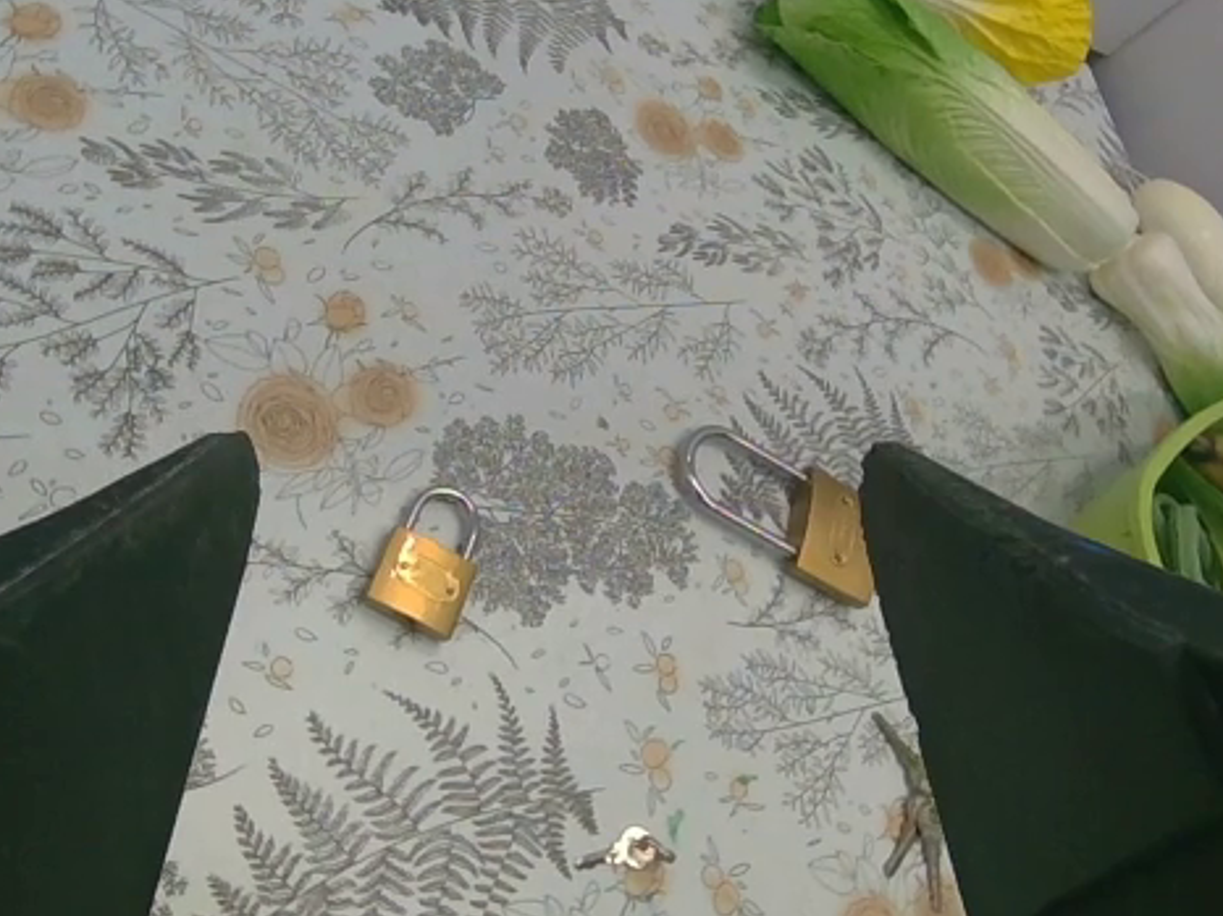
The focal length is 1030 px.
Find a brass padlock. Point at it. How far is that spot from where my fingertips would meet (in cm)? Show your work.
Where the fingertips would meet: at (555, 462), depth ≈ 14.9 cm
Brass padlock: at (828, 531), depth ≈ 49.3 cm
Ahead = object depth - fingertip depth = 49.3 - 14.9 = 34.4 cm
Right of the fingertips ≈ 12.7 cm
Down from the fingertips ≈ 7.5 cm
Total distance = sqrt(ahead^2 + right^2 + down^2) = sqrt(34.4^2 + 12.7^2 + 7.5^2) = 37.4 cm
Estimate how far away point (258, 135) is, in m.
0.449
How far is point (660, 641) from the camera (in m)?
0.440
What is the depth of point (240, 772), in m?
0.339
